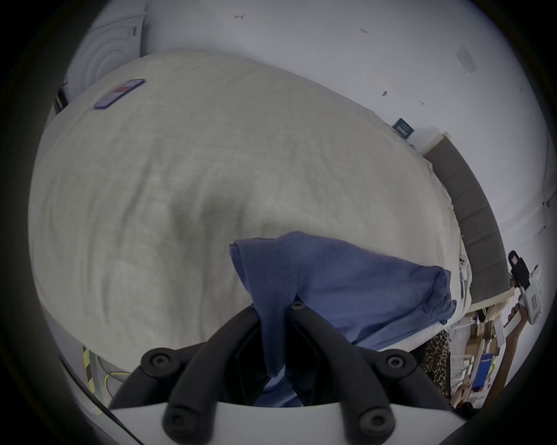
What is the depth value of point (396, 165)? 48.3 cm
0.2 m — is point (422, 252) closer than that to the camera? no
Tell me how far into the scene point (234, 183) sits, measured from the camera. 21.4 cm
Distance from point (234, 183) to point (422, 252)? 49.7 cm
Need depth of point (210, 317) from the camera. 14.2 cm
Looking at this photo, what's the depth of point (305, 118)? 36.2 cm
